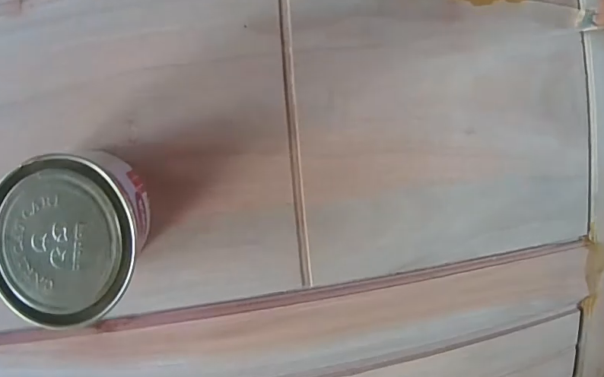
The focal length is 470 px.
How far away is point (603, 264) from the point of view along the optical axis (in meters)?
0.48

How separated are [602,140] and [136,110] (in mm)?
502

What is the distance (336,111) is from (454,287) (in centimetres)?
21.1

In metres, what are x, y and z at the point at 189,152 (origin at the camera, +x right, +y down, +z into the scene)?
(-0.094, -0.031, 0.381)

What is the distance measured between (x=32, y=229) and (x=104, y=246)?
4.9cm

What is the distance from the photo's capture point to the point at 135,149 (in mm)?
369

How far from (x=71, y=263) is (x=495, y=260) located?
0.40 meters

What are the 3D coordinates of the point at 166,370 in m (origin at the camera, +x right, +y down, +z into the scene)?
(-0.129, 0.163, 0.393)

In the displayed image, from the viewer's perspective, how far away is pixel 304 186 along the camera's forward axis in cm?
40.6

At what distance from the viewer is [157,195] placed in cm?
37.7

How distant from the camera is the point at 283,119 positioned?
395 millimetres

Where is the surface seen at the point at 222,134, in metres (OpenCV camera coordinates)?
(-0.066, -0.045, 0.386)

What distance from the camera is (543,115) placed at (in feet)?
1.48

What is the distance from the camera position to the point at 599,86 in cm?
46.5

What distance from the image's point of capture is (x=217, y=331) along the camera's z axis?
0.40 m

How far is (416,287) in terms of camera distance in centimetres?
43.6
